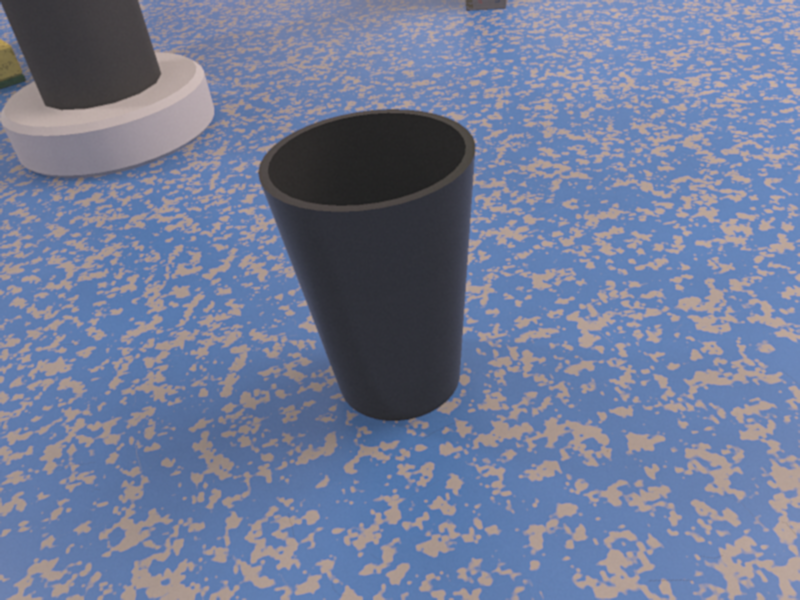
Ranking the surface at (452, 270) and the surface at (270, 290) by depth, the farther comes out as the surface at (270, 290).
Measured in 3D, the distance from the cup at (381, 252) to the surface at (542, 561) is 10.3cm.
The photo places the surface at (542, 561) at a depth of 21.3cm.
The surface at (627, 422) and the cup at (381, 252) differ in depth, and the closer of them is the cup at (381, 252).
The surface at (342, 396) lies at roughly 27.6cm from the camera.
